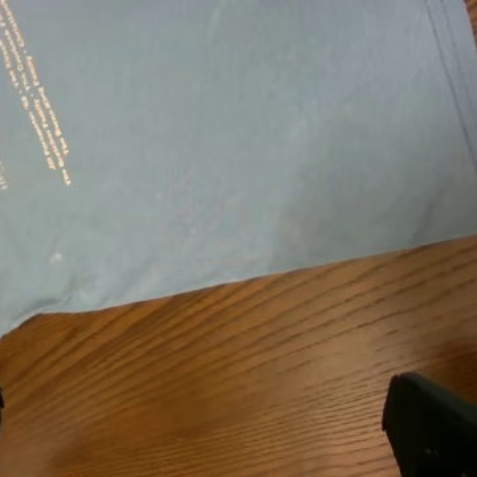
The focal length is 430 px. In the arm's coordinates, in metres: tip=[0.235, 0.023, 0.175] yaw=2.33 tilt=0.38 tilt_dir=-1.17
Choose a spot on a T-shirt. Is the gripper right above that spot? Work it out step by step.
T-shirt: pixel (65, 154)
Going straight down, the gripper lands at: (300, 211)
Gap right in the image ≈ -0.170 m
Gap up in the image ≈ 0.026 m
Image right, in the arm's axes = (cos(yaw), sin(yaw)) = (cos(2.33), sin(2.33)) = (-0.688, 0.725)
Image up, in the arm's axes = (-sin(yaw), cos(yaw)) = (-0.725, -0.688)
Move = gap right * image right + gap up * image up = -0.170 * (-0.688, 0.725) + 0.026 * (-0.725, -0.688) = (0.098, -0.141) m
New position = tip + move = (0.235, 0.023) + (0.098, -0.141) = (0.333, -0.118) m
Distance to move = sqrt(0.098^2 + (-0.141)^2) = 0.172 m
Lined up (within 0.02 m)? 0.172 >= 0.02, so no
